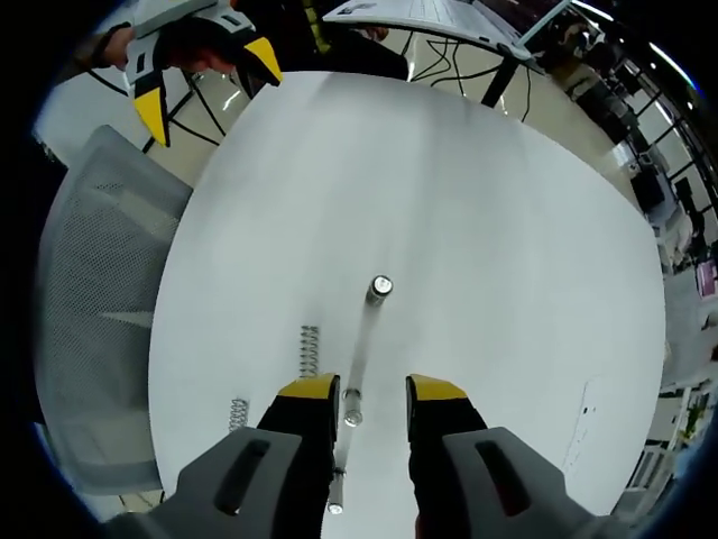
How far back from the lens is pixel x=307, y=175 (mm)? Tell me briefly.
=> Roughly 236 millimetres from the viewpoint.
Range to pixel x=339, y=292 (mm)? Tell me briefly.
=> It's roughly 208 millimetres from the lens.
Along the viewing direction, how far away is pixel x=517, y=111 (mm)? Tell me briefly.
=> That's 1357 millimetres.
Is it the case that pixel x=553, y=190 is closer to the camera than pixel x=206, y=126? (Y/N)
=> Y.
